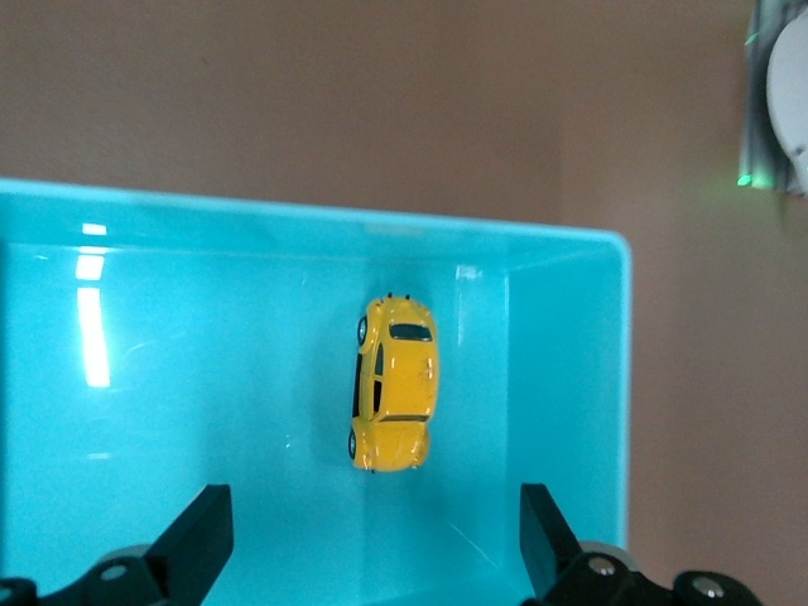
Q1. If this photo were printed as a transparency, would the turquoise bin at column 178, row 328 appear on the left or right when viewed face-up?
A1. left

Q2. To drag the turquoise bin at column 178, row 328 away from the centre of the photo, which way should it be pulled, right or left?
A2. left

